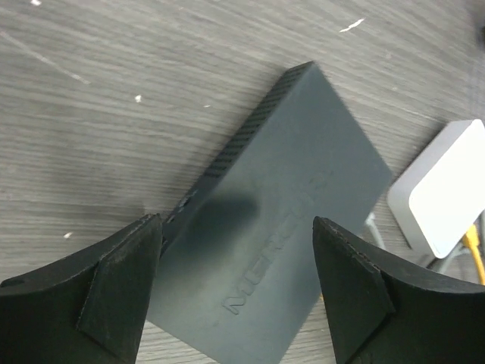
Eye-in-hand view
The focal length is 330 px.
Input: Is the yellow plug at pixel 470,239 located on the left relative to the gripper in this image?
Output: no
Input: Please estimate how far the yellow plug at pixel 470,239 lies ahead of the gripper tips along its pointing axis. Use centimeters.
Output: Something like 6.3 cm.
